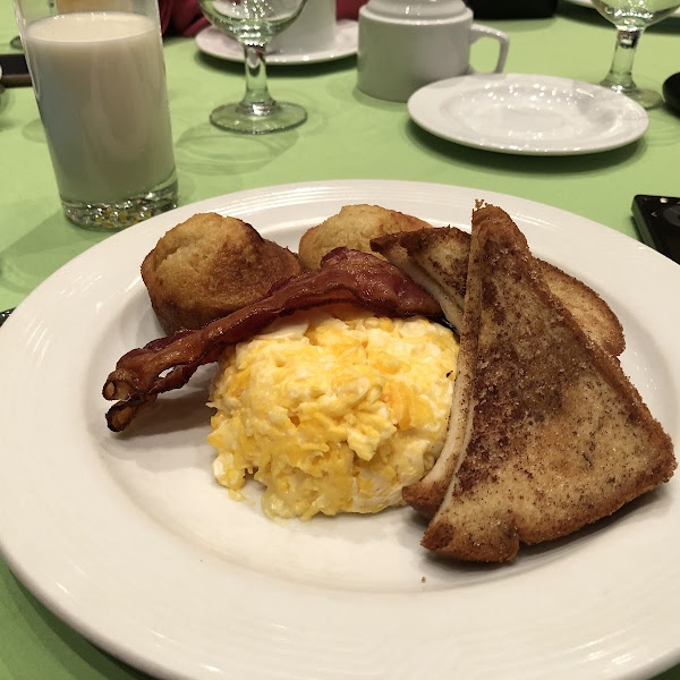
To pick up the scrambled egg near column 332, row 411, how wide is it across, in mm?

~91 millimetres

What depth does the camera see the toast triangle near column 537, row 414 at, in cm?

~35.0 centimetres

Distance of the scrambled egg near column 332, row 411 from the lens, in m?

~0.363 metres

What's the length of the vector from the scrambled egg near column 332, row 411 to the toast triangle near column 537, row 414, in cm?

~7.2 centimetres

